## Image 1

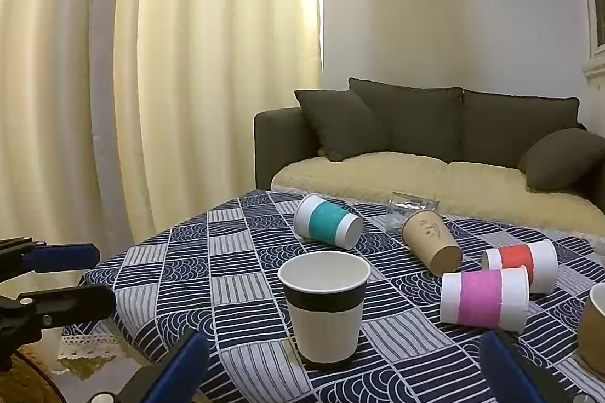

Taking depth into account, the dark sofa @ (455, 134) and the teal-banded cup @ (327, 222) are 1.108m apart.
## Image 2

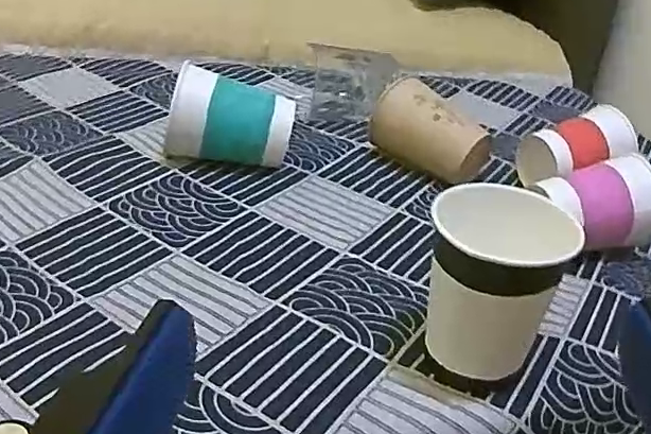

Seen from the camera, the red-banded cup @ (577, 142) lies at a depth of 0.539m.
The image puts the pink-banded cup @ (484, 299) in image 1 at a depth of 0.312m.
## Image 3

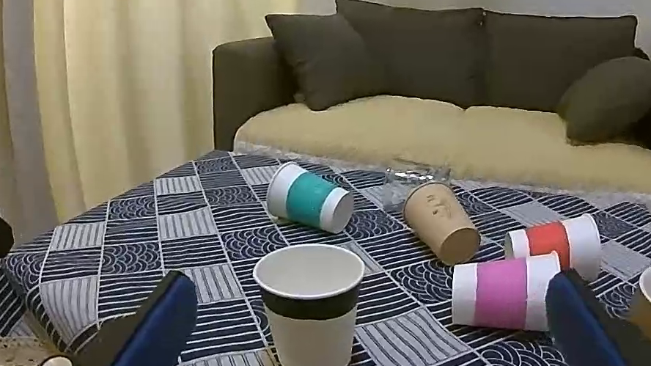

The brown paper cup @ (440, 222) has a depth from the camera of 0.480m.
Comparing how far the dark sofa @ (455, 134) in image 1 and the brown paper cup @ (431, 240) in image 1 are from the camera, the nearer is the brown paper cup.
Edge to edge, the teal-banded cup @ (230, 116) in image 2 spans 0.062m.
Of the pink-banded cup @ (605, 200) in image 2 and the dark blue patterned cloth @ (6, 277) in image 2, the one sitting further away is the pink-banded cup.
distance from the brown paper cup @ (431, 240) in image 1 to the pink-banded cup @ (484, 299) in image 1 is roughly 0.148m
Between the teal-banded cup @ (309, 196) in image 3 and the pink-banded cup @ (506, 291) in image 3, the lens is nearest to the pink-banded cup.
